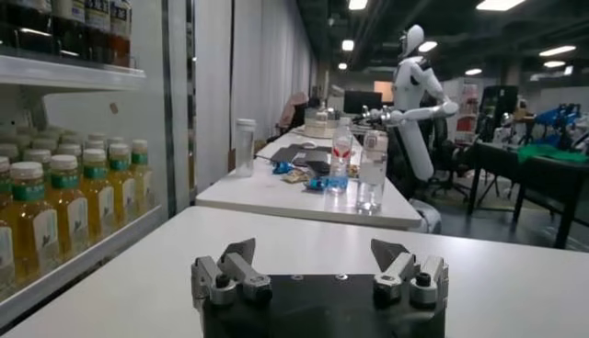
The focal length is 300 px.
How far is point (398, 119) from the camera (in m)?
2.055
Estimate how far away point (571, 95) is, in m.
5.453
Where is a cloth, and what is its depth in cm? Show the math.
Position in the image: (299, 97)
Edge pixels: (279, 126), (303, 92)
Size in pixels = √((303 - 279)² + (126 - 92)²) = 42 px
True size ≈ 69.7 cm
Distance from the camera = focal length × true size / size in pixels = 300 × 69.7 / 42 = 497.9 cm
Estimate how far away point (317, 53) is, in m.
6.512
